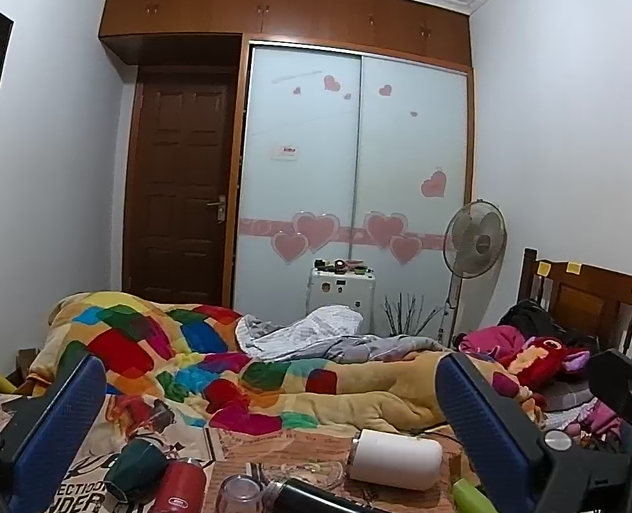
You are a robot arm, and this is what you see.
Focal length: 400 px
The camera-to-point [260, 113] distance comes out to 8 ft.
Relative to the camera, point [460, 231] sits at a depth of 6 ft.
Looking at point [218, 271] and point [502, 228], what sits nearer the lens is point [502, 228].
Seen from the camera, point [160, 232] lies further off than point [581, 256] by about 5 ft.
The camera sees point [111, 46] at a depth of 7 ft.
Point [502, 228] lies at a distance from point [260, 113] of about 5 ft.
